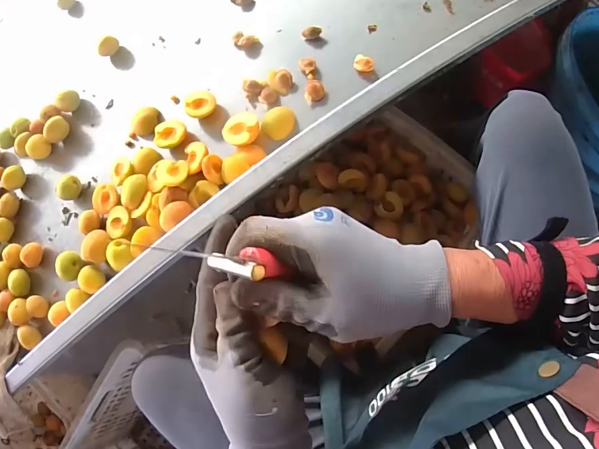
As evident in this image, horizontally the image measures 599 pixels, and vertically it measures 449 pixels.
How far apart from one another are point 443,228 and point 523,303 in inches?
15.10

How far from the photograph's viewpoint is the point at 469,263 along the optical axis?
26.0 centimetres

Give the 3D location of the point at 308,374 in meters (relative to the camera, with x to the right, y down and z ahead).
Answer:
(0.014, 0.189, 0.503)

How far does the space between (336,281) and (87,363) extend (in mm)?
1010

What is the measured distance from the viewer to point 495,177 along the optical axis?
0.395m

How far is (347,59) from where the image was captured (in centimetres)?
49.9

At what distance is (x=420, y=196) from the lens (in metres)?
0.632

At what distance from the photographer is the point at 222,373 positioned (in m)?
0.248

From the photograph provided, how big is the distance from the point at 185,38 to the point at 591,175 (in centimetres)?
68.9

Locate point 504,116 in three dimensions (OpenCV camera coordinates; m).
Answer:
(0.209, -0.115, 0.378)

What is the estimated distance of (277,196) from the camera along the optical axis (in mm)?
639

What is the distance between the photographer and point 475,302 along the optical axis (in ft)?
0.828

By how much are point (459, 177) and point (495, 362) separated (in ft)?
1.307

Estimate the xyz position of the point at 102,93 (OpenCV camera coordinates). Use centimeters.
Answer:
(-30.3, -21.9, 58.4)

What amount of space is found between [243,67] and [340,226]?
14.62 inches

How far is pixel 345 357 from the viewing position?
55.2 cm

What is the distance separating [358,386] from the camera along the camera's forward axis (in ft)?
1.584
